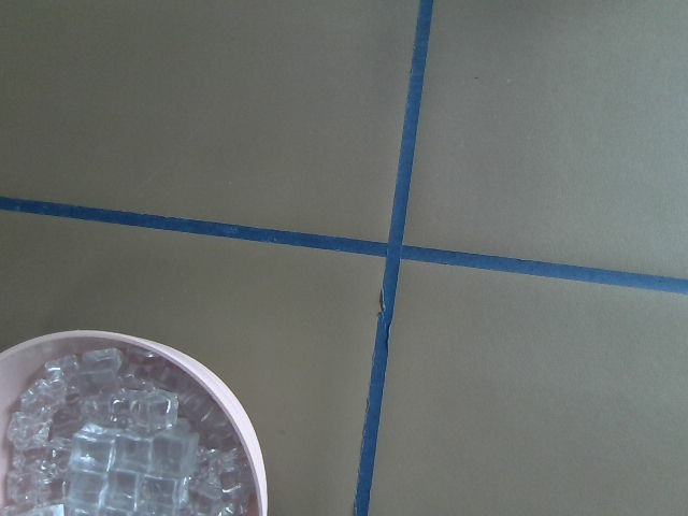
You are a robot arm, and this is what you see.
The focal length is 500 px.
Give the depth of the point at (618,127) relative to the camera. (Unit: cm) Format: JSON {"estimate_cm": 35}
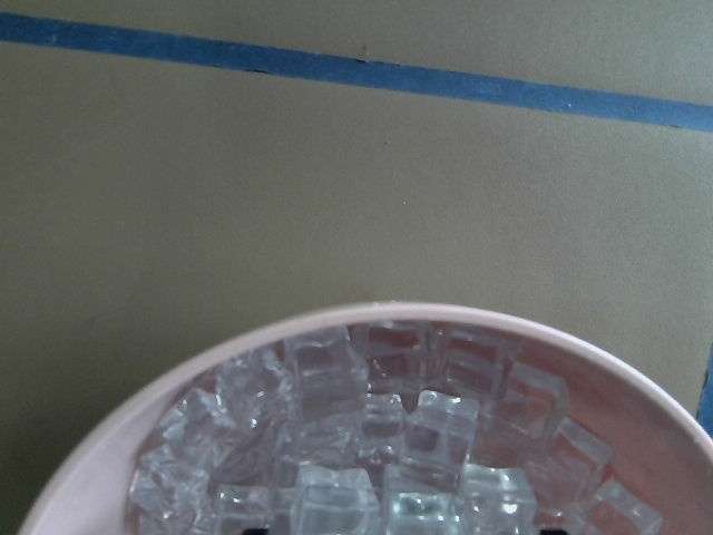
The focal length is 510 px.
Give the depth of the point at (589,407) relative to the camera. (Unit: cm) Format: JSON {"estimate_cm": 17}
